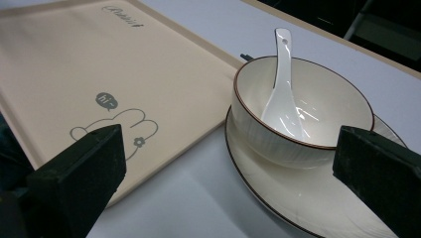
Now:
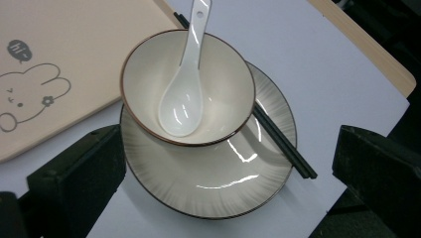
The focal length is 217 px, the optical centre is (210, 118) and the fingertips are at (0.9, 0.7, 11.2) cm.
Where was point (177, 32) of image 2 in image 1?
[266, 58]
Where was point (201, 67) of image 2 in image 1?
[293, 88]
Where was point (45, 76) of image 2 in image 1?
[132, 120]
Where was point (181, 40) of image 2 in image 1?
[268, 66]
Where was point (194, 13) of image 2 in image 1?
[279, 41]
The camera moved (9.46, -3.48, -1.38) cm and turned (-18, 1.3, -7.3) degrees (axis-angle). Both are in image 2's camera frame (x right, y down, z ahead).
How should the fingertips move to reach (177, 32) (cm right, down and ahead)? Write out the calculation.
Match in image 1: (266, 58)
Lens distortion: small
Corrected for the turn = (266, 58) rotated by (18, -1.3, 7.3) degrees = (282, -15)
Parallax in x = 282 - 177 = 105 px
Pixels from centre = 282 - 210 = 72 px
Depth = (focal length * move right - pixels from centre * move ahead) / parallax = (217 * 9.46 - 72 * (-1.38)) / 105 = (2052.82 - (-99.36)) / 105 = 2152.18 / 105 = 20.5 cm
Right of the camera = (x - centre x) * depth / focal length = (177 - 210) * 20.5 / 217 = -3.1 cm
Down from the camera = (y - centre y) * depth / focal length = (32 - 118) * 20.5 / 217 = -8.1 cm
From the fingertips = (right, down, depth) - fingertips = (-3.1, -8.1, 20.5) - (0.9, 0.7, 11.2) = (-4.0, -8.8, 9.3) cm
Is that point where the fingertips would close? no
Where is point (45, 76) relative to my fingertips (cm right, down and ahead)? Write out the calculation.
Match in image 1: (132, 120)
Lens distortion: small
Corrected for the turn = (132, 120) rotated by (18, -1.3, 7.3) degrees = (127, 38)
Parallax in x = 127 - 45 = 82 px
Pixels from centre = 127 - 210 = -83 px
Depth = (focal length * move right - pixels from centre * move ahead) / parallax = (217 * 9.46 - (-83) * (-1.38)) / 82 = (2052.82 - 114.54) / 82 = 1938.28 / 82 = 23.6 cm
Right of the camera: about -18.2 cm
Down from the camera: about -4.6 cm
From the fingertips = (right, down, depth) - fingertips = (-18.2, -4.6, 23.6) - (0.9, 0.7, 11.2) = (-19.1, -5.3, 12.4) cm
Is that point where the fingertips would close? no
